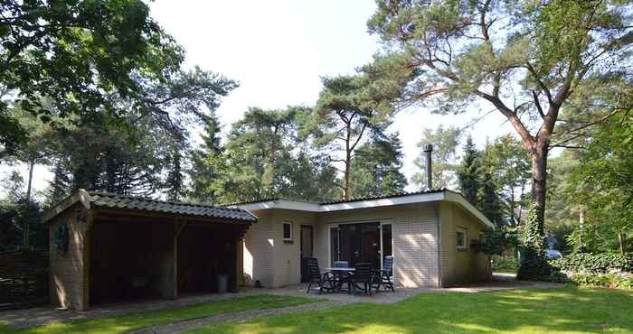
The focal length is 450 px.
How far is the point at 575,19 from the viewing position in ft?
20.3

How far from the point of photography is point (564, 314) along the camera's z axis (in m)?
8.00

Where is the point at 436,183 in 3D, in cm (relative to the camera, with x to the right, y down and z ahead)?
(1095, 153, 4141)

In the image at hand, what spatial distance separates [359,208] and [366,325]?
7.18 m

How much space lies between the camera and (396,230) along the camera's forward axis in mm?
13484

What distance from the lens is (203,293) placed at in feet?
39.2

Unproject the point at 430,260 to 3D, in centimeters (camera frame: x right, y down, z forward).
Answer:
(321, 263, 1273)

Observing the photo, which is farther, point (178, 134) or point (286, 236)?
point (178, 134)

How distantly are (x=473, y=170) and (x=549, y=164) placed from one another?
46.8 ft

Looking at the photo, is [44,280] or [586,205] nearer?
[44,280]

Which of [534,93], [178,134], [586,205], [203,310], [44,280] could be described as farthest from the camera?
[178,134]

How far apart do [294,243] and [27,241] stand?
9285mm

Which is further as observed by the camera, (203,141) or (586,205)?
(203,141)

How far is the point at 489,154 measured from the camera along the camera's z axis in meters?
28.5

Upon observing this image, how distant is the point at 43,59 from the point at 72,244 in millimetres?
3902

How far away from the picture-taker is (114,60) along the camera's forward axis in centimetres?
915

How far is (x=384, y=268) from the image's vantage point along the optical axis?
12.4 metres

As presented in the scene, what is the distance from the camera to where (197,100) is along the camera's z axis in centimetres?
2197

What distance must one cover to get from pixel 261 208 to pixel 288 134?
58.9ft

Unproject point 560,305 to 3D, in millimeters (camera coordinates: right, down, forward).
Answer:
(4891, 2786, 9094)

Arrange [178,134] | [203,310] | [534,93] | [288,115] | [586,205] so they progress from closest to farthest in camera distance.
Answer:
[203,310]
[586,205]
[534,93]
[178,134]
[288,115]

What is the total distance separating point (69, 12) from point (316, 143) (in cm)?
1944

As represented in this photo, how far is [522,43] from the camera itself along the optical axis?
14586 millimetres
